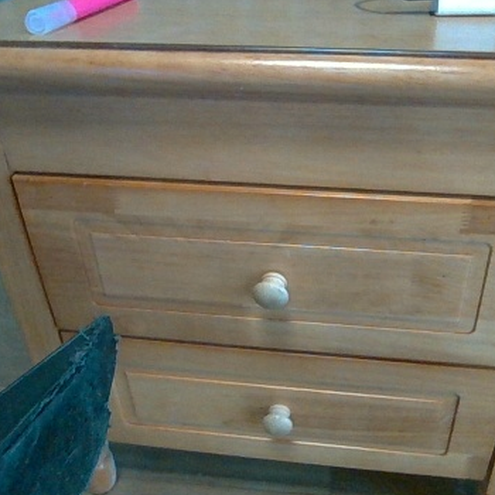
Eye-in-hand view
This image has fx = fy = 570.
Along the gripper's pointing direction, the round knob located at 272,296 lies ahead of the fingertips by 0.235 meters.
The left/right displacement of the pink marker located at 43,20 relative to the tool tip is 0.162 meters to the left.
The distance separating the drawer located at 389,276 from the fingertips is 0.300 meters.
In the pointing direction, the distance still to close between the jaws and the pink marker located at 43,20 is 0.281 meters.
With the gripper as reference, the round knob located at 272,296 sits to the left.
